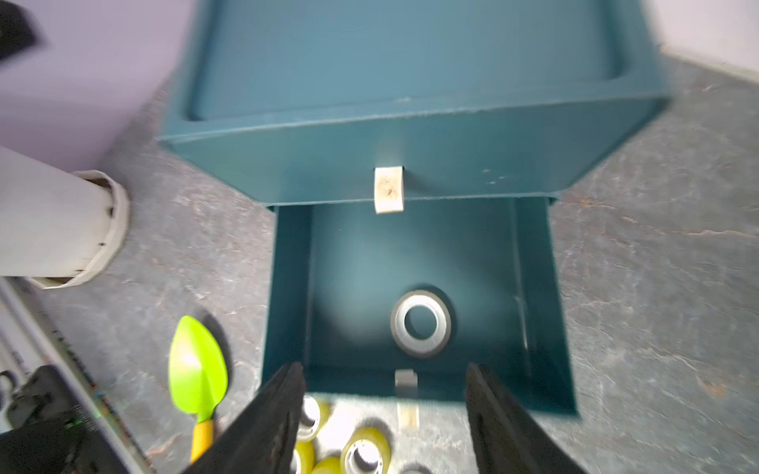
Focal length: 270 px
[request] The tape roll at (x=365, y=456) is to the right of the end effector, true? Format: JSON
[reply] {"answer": false}
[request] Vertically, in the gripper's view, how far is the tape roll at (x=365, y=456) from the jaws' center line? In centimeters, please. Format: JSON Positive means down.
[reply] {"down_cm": 21.9}
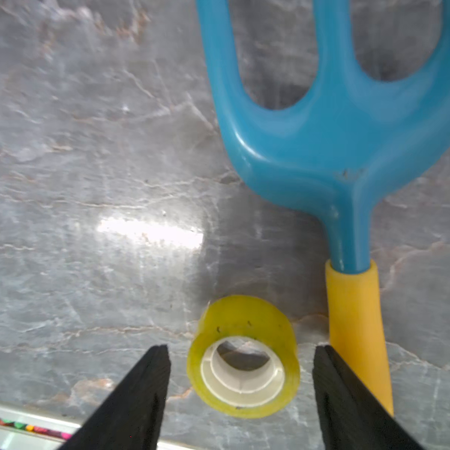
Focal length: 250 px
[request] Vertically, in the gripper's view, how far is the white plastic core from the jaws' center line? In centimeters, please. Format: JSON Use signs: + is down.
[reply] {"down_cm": 2.7}
